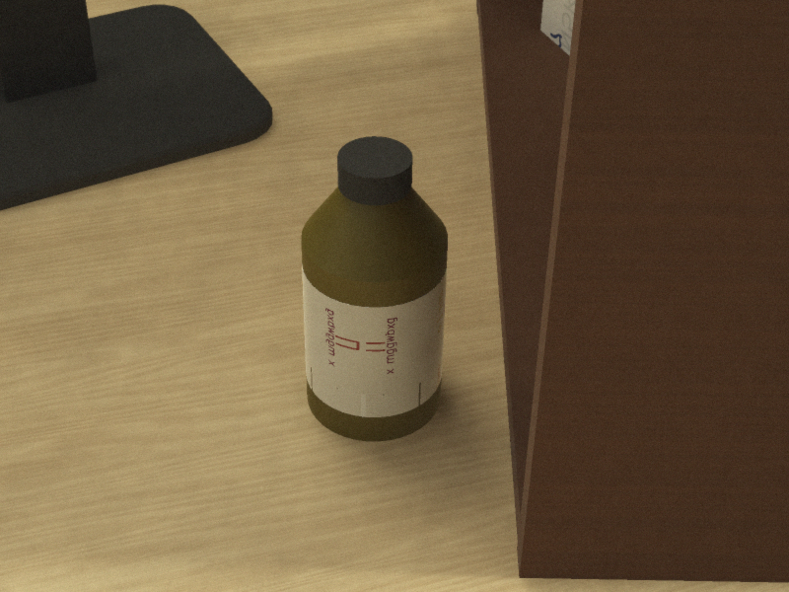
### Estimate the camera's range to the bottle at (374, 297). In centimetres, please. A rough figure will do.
55 cm.

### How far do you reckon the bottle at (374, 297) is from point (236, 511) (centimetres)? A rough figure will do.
11 cm.

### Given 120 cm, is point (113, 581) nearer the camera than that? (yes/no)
Yes.

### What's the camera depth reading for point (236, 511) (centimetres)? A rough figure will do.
57 cm.

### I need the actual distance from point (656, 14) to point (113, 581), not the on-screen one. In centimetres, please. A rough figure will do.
31 cm.

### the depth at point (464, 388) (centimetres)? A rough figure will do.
63 cm.

